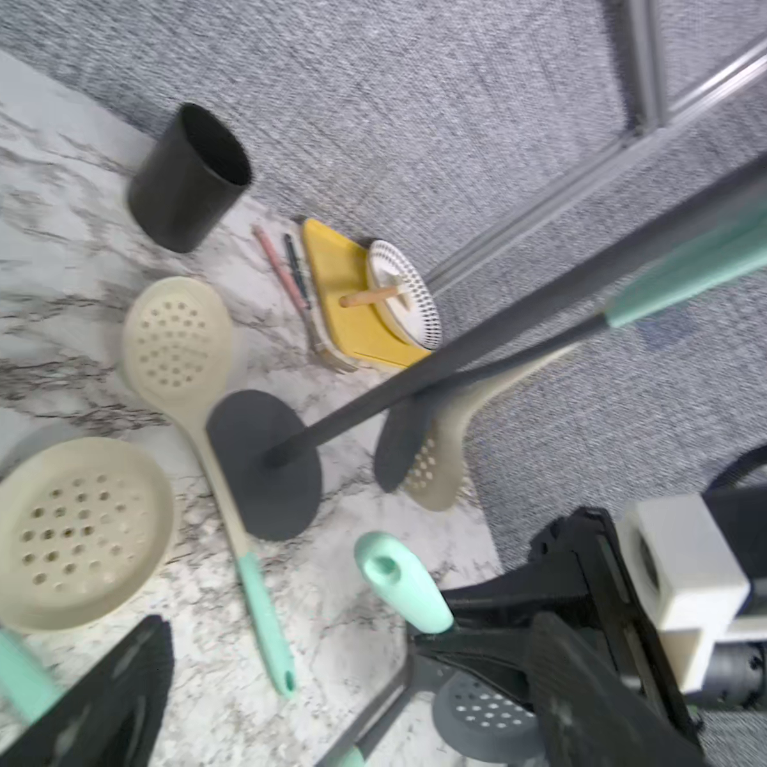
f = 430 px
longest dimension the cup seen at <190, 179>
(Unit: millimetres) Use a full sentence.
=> The real-world length of the cup seen at <190, 179> comes to approximately 121 millimetres.
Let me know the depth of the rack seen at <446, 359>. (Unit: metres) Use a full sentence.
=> The range from the camera to the rack seen at <446, 359> is 0.278 metres.
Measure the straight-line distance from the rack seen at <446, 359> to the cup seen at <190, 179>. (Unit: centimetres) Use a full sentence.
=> The segment joining the rack seen at <446, 359> and the cup seen at <190, 179> has a length of 26.0 centimetres.
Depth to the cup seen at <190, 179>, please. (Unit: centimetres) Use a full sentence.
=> The distance from the camera to the cup seen at <190, 179> is 36.2 centimetres.
